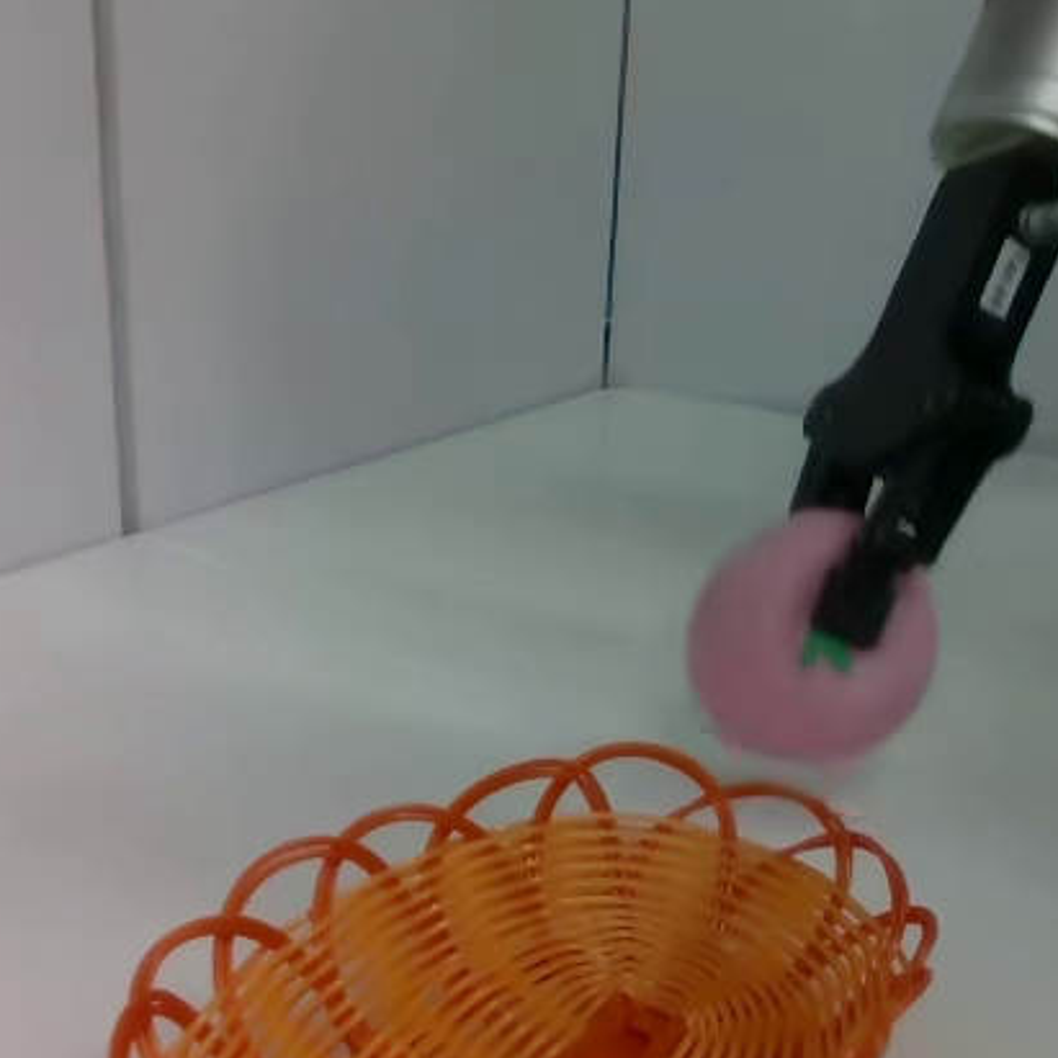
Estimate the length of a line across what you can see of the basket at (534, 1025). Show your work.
Actual span ≈ 14.2 cm
Edges: (132, 984), (928, 984)
Span in the image = 928 − 132 = 796 px
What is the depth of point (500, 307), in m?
0.79
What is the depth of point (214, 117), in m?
0.60
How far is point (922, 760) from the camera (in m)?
0.46
